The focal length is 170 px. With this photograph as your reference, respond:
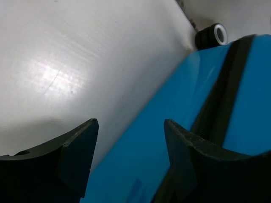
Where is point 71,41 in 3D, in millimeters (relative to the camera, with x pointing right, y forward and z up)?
(-69, 176, 67)

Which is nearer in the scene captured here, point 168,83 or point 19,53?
point 19,53

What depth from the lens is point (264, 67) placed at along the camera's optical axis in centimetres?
17.3

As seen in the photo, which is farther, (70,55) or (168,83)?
(168,83)

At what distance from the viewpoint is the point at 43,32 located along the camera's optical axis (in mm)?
156

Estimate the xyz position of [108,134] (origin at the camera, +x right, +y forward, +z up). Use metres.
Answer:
(-0.037, 0.219, -0.040)

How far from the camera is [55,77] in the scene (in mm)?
166

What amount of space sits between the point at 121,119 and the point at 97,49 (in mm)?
98

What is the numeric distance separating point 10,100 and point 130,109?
0.144 meters

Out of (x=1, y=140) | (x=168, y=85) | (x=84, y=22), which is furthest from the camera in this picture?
(x=168, y=85)

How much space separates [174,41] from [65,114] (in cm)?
24.6

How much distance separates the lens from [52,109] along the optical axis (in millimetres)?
165

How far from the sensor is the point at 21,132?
147mm

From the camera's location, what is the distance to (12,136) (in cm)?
14.4

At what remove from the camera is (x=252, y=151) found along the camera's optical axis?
0.461 feet

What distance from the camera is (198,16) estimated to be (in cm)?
37.0

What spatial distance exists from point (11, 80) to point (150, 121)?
6.03 inches
